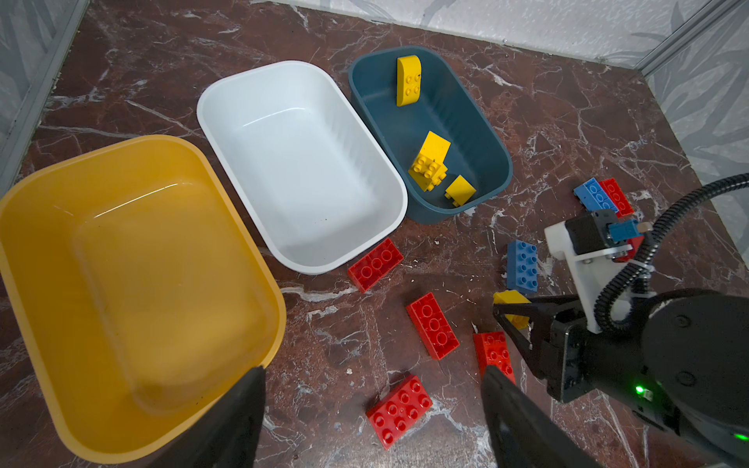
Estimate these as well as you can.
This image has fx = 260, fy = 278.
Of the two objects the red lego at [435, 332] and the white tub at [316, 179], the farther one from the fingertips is the white tub.
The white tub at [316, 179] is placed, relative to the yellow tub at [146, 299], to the right in this shot.
